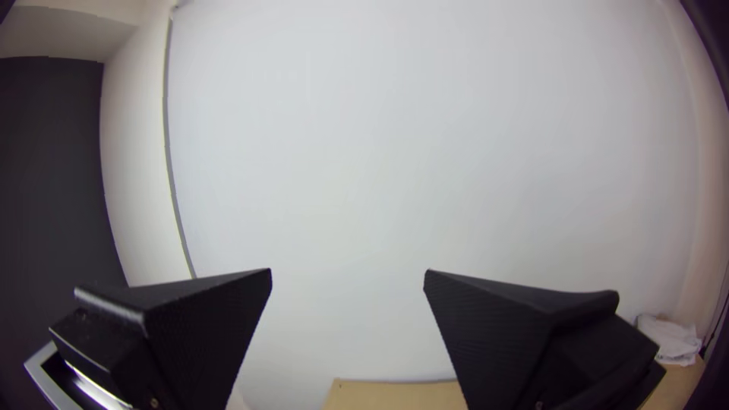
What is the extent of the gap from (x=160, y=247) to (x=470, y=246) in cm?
92.4

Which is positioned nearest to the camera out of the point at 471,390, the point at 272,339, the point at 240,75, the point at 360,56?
the point at 471,390

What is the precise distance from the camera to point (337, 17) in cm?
47.5

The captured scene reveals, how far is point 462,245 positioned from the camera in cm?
49.4

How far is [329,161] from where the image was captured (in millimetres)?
525

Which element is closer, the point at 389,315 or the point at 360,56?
the point at 360,56

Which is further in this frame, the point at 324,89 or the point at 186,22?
the point at 186,22

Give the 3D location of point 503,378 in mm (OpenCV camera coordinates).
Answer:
(43, 47, 51)

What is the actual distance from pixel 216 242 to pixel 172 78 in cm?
53.0

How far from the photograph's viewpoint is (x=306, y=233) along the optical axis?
560mm

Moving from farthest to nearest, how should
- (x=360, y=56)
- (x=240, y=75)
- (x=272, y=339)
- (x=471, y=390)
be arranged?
1. (x=272, y=339)
2. (x=240, y=75)
3. (x=360, y=56)
4. (x=471, y=390)

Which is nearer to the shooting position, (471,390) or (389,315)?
(471,390)

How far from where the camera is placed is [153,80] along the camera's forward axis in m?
0.643

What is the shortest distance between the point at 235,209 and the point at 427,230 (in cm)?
43.8

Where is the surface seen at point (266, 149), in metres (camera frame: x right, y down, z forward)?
(-0.181, -0.128, 0.554)

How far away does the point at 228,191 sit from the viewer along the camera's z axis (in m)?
0.593

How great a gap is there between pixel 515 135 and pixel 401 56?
0.281 m

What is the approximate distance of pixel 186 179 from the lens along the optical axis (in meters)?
0.628

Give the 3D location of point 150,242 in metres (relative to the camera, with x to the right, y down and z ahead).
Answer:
(-0.706, 0.125, 0.741)

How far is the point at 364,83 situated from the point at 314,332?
23.12 inches

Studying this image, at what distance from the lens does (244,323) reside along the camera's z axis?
79 mm

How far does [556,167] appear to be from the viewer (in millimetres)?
421

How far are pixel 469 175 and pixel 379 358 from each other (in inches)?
19.07
